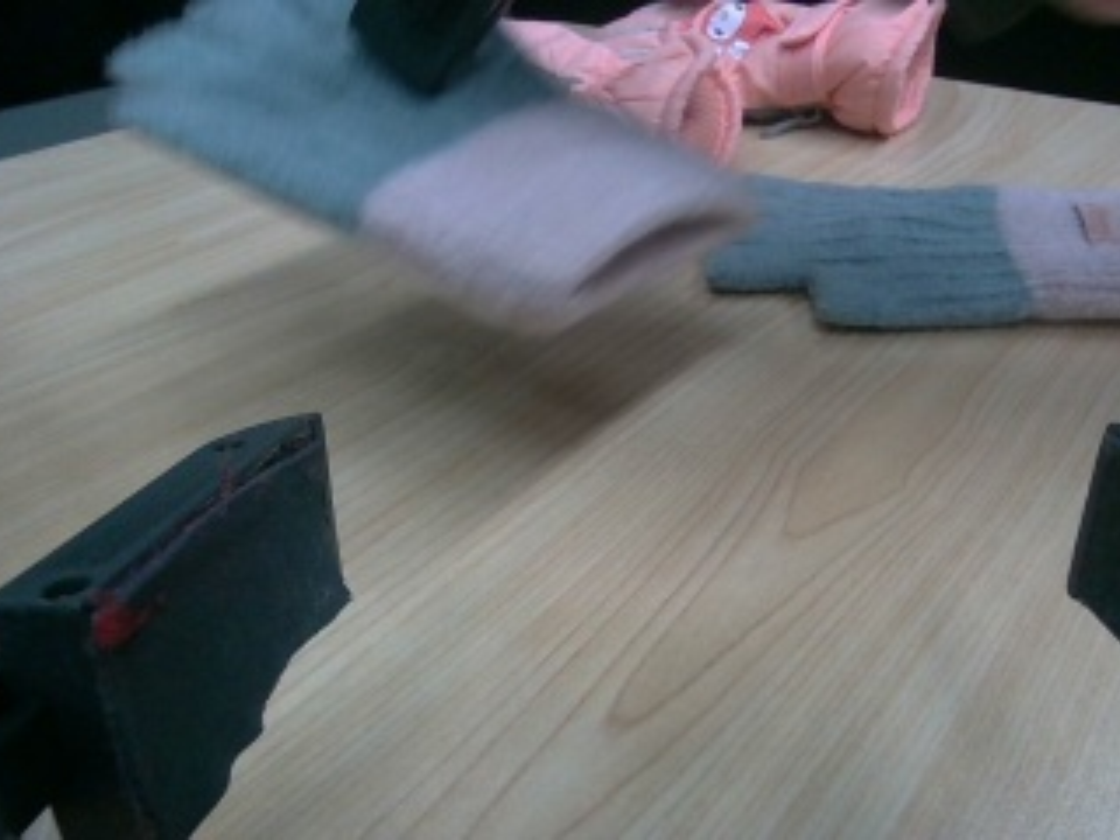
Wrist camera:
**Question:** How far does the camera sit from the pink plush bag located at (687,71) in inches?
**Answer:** 11.9

